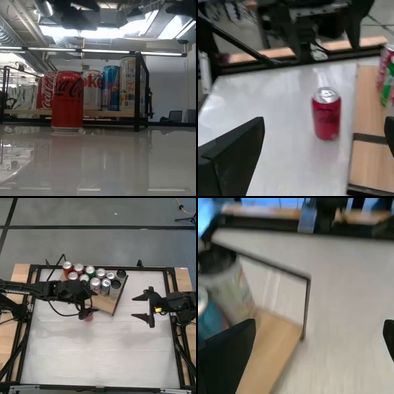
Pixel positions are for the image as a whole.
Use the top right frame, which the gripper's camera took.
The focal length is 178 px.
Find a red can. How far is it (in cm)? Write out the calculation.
Position in the image: (326, 113)
Endpoints: (312, 113), (340, 113)
Span in pixels = 340 - 312 = 28 px
Actual span ≈ 6.0 cm
Distance = focal length * actual span / span in pixels = 178 * 6.0 / 28 = 38.1 cm
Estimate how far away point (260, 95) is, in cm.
59.9
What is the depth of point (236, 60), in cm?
77.4
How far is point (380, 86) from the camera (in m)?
0.474
